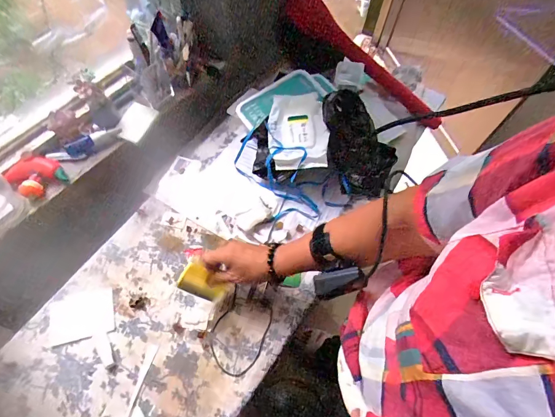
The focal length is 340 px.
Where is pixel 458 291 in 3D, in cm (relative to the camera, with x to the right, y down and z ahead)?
(13.3, 6.1, 25.2)

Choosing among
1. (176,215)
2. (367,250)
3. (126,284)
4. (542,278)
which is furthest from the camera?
(176,215)

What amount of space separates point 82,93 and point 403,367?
68.3 cm

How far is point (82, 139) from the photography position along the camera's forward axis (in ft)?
2.252

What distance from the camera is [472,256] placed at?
24.9cm

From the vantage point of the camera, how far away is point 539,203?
0.232 m

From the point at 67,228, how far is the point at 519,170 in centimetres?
74.4

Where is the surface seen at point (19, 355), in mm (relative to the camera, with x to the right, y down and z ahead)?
(-440, 251, 566)

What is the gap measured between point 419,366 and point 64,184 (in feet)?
2.274

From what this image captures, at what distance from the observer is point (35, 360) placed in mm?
562

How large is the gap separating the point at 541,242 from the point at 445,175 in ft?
0.533

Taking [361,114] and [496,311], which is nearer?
[496,311]

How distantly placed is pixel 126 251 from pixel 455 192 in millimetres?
577

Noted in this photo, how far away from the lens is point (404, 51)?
2283 mm

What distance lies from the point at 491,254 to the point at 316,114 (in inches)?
21.43

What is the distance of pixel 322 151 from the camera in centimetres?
67.0

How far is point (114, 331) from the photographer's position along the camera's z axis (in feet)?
1.936

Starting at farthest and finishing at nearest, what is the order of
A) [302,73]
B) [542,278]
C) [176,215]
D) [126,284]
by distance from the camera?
[302,73], [176,215], [126,284], [542,278]

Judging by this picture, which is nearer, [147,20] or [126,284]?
[126,284]

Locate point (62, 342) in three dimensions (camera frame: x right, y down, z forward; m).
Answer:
(-0.371, 0.233, 0.577)

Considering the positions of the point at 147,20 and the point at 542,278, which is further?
the point at 147,20

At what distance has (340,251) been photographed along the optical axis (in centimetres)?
47.1

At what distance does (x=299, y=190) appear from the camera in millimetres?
720
